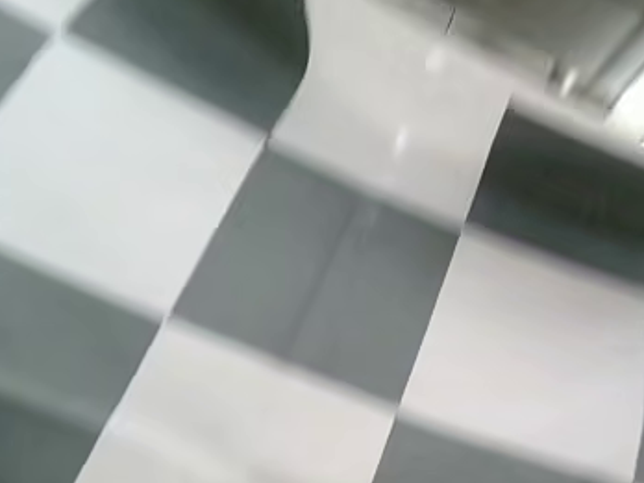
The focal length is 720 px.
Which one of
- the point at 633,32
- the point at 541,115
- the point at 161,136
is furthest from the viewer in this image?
the point at 633,32

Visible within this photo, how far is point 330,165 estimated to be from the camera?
0.540 m

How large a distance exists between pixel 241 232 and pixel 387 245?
10.2 centimetres

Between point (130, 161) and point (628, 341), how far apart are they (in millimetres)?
370

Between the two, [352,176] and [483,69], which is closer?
[352,176]

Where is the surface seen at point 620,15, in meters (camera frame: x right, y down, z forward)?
(0.969, -0.737, 2.298)

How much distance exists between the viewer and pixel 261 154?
0.534 meters

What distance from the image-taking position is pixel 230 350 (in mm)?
460

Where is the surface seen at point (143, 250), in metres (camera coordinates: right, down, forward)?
(-0.113, 0.007, 0.484)

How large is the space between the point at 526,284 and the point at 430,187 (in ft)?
0.337

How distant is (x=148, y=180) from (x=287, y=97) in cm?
12.2

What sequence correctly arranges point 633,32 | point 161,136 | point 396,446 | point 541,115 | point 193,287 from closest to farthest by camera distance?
point 396,446 → point 193,287 → point 161,136 → point 541,115 → point 633,32

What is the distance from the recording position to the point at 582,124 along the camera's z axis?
0.552 metres

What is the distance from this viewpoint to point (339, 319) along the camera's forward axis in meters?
0.482

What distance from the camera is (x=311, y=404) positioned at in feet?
1.476

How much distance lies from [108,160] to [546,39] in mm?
2350

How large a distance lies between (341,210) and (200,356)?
0.479 ft

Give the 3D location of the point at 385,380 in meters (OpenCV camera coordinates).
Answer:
(0.042, 0.091, 0.464)

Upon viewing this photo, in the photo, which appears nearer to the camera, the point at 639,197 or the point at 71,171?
the point at 71,171

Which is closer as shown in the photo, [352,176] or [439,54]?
[352,176]

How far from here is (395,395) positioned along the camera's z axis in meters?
0.459

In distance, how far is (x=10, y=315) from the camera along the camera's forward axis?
455 millimetres

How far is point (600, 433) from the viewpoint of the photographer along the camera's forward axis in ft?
1.495
